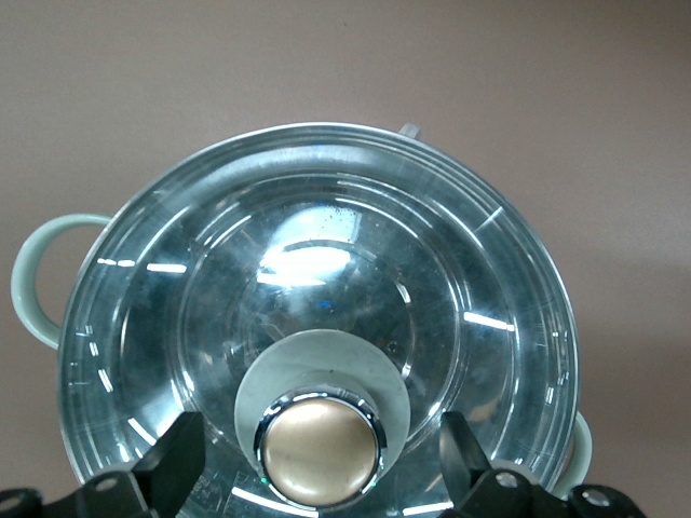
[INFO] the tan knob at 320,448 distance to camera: 14cm
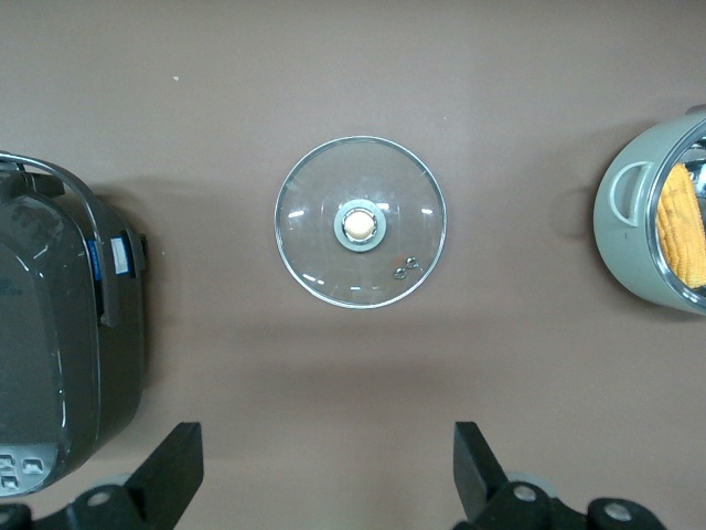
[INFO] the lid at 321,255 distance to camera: 61cm
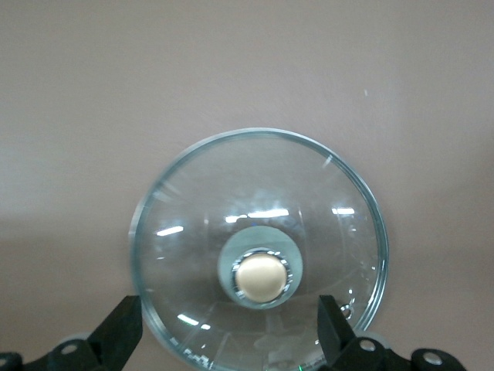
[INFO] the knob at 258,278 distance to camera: 22cm
